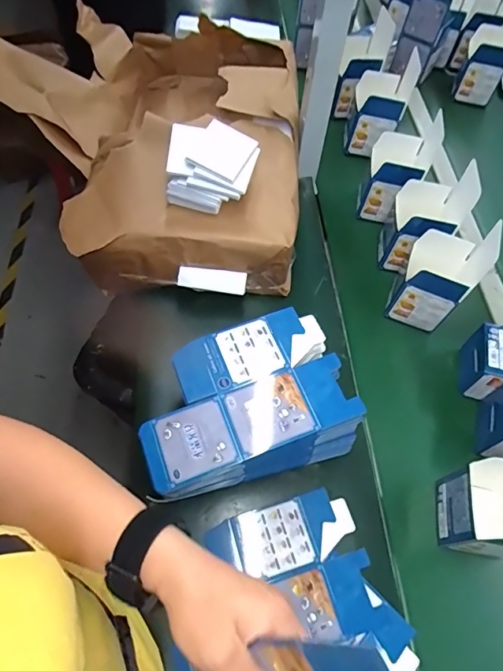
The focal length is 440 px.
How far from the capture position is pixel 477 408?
0.618m

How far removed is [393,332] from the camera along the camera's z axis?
0.694m

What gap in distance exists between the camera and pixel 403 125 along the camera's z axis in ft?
2.921

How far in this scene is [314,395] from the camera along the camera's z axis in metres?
0.499

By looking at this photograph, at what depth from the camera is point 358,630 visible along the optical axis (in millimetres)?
493

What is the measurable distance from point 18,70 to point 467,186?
2.504 ft

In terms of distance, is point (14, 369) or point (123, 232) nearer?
point (123, 232)

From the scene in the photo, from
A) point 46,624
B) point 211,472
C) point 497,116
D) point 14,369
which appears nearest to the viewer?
point 46,624

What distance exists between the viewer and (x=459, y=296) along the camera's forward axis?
2.003 ft

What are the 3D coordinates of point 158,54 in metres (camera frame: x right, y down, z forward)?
(-0.178, -0.541, 0.850)

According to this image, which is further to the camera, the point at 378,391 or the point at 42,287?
the point at 42,287

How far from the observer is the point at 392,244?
2.288 ft

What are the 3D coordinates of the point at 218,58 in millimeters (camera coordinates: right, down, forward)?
(-65, -552, 878)

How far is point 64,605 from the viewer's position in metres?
0.227

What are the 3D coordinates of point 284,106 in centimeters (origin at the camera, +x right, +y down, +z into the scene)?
(5.4, -37.6, 72.3)

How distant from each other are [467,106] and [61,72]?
2.731 ft

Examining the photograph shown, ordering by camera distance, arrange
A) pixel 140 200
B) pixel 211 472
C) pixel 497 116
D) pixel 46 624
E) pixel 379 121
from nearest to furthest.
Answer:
pixel 46 624
pixel 211 472
pixel 140 200
pixel 379 121
pixel 497 116

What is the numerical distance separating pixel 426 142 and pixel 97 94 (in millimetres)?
602

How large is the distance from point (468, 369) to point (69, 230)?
0.611 meters

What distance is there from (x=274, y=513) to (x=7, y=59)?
0.824 metres

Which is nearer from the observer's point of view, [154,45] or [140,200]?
[140,200]

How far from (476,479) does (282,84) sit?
694 millimetres

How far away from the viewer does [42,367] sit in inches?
54.34
